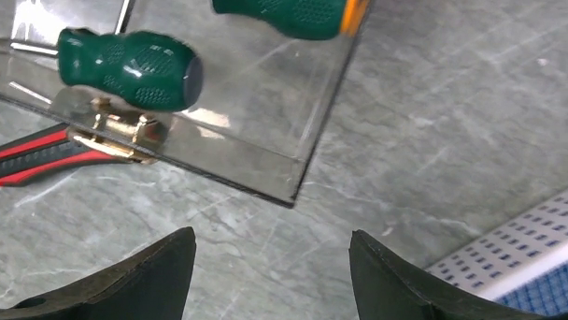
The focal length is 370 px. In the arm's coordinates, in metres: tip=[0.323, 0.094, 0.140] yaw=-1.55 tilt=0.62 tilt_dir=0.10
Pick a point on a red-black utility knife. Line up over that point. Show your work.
Red-black utility knife: at (48, 151)
Going straight down, the gripper lands at: (287, 171)
Offset right in the image ~ -0.172 m
Offset up in the image ~ 0.017 m
Image right, in the arm's axes = (cos(yaw), sin(yaw)) = (cos(-1.55), sin(-1.55)) = (0.021, -1.000)
Image up, in the arm's axes = (-sin(yaw), cos(yaw)) = (1.000, 0.021)
Move = offset right * image right + offset up * image up = -0.172 * (0.021, -1.000) + 0.017 * (1.000, 0.021) = (0.013, 0.172) m
New position = tip + move = (0.323, 0.094) + (0.013, 0.172) = (0.336, 0.266) m
Distance to move = sqrt(0.013**2 + 0.172**2) = 0.172 m
Lined up already (within 0.02 m)? 0.172 >= 0.02, so no
